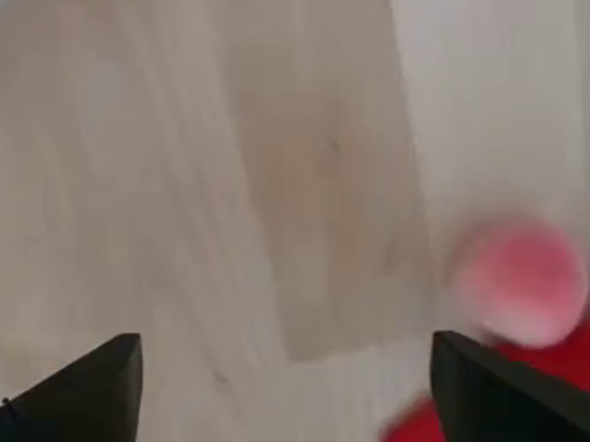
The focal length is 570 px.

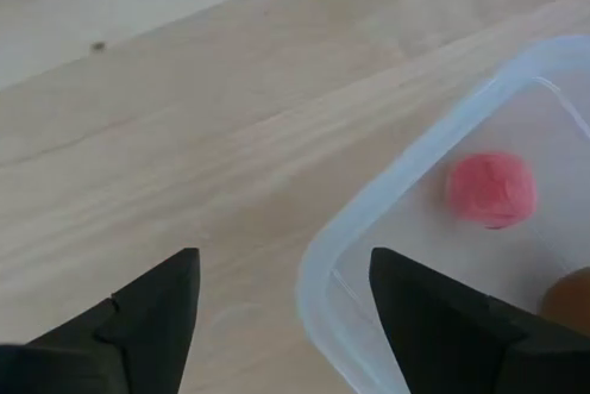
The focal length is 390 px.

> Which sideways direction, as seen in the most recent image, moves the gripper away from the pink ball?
left
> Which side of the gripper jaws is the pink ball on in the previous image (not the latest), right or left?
right
